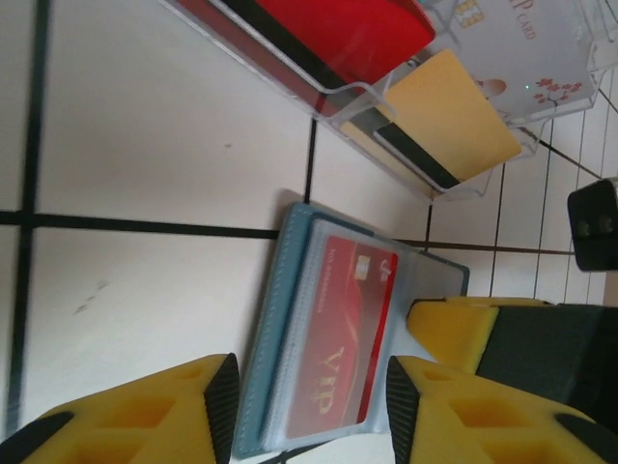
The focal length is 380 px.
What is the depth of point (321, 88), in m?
0.15
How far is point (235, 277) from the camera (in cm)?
14.7
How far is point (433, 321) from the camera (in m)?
0.17
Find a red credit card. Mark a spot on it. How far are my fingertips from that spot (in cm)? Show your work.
Where the fingertips would meet: at (312, 373), depth ~ 9.4 cm
Red credit card: at (331, 396), depth ~ 17.0 cm
Ahead = object depth - fingertip depth = 17.0 - 9.4 = 7.6 cm
Right of the fingertips ~ 1.0 cm
Down from the fingertips ~ 3.8 cm
Straight-line distance = sqrt(ahead**2 + right**2 + down**2) = sqrt(7.6**2 + 1.0**2 + 3.8**2) = 8.6 cm
